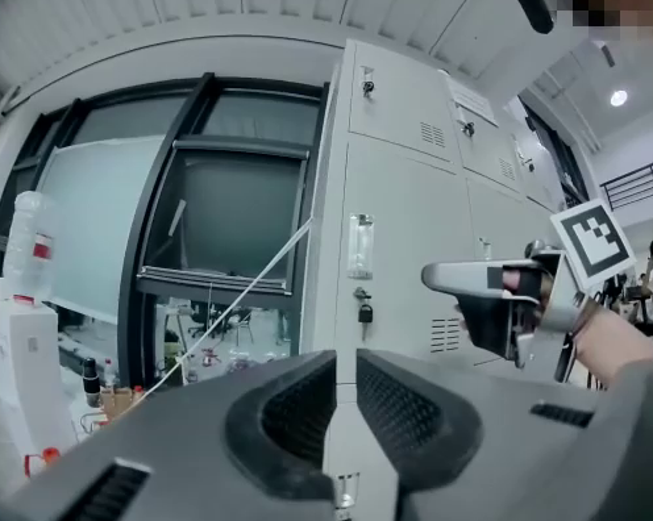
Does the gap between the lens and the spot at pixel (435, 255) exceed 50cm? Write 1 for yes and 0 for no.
0
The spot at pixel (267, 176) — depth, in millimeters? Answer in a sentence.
From where the picture was taken, the spot at pixel (267, 176) is about 1141mm away.
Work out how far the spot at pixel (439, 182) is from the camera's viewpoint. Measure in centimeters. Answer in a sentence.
The z-distance from the camera to the spot at pixel (439, 182) is 36.1cm.
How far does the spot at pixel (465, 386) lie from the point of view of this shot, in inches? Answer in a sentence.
Relative to the camera, the spot at pixel (465, 386) sits at a depth of 2.3in.
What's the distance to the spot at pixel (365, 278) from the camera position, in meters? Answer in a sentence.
From the viewpoint of this photo, the spot at pixel (365, 278) is 0.303m away.
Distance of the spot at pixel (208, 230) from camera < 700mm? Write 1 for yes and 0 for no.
0
